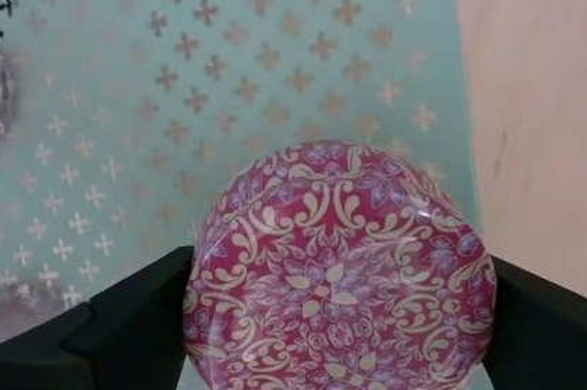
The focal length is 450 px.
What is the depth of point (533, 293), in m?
0.080
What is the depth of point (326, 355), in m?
0.086
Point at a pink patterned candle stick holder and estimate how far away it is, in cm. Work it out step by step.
Position in the image: (340, 282)
Edge pixels: (186, 288), (495, 288)
Size in the image = 495 - 186 = 309 px
True size ≈ 5.7 cm
Depth = focal length * true size / size in the image = 450 * 5.7 / 309 = 8.3 cm
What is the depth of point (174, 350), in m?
0.088
